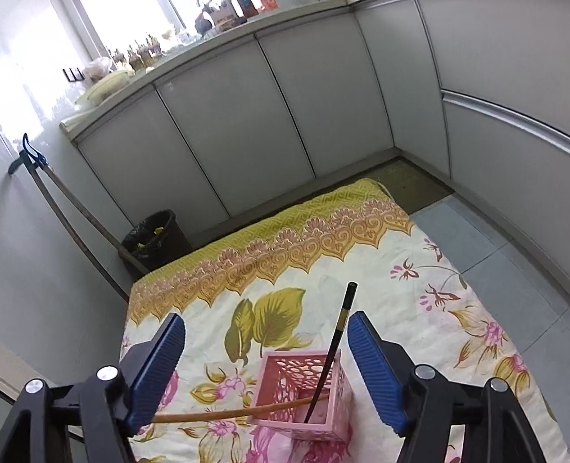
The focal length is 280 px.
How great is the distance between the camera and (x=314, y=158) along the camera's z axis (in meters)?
1.111

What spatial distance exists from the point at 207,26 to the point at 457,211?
1471 mm

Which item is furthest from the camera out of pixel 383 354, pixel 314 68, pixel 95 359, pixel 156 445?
pixel 314 68

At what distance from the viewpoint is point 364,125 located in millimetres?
1072

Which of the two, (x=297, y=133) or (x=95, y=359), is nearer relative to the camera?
(x=95, y=359)

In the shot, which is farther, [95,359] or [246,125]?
[246,125]

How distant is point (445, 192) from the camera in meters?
0.923

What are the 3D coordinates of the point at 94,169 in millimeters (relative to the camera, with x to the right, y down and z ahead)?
(-750, -260, 895)

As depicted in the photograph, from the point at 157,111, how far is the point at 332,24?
730 mm

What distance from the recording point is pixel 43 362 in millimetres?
384

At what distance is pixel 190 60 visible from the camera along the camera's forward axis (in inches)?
31.09

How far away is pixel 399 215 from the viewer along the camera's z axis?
46.7cm

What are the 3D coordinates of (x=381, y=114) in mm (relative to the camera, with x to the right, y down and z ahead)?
(412, -501, 1057)

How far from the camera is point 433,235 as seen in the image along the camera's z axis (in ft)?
2.635

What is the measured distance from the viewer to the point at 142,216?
1055 mm

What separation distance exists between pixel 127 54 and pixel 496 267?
1878mm

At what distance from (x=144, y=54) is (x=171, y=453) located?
1679 millimetres

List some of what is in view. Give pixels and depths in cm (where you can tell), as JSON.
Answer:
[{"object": "pink holder", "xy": [299, 395]}, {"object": "table", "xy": [362, 237], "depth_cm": 46.1}, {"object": "floral cloth", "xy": [407, 264], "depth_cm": 38.4}]
